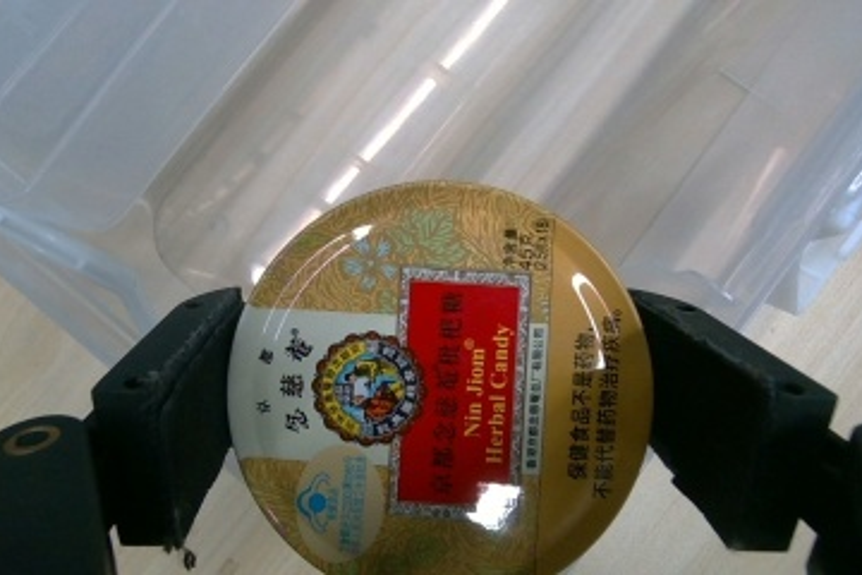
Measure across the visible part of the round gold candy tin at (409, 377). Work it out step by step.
Real size ≈ 6.6 cm
Edge pixels: (231, 377), (650, 377)
Size in pixels = 650 - 231 = 419 px
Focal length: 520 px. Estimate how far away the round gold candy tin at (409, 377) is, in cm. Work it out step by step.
Depth = focal length · real size / size in pixels = 520 · 6.6 / 419 = 8.2 cm
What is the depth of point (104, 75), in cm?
23.7
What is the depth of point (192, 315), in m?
0.086
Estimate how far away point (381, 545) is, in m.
0.080
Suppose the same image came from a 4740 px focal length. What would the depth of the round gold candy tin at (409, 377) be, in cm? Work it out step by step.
Depth = focal length · real size / size in pixels = 4740 · 6.6 / 419 = 74.7 cm
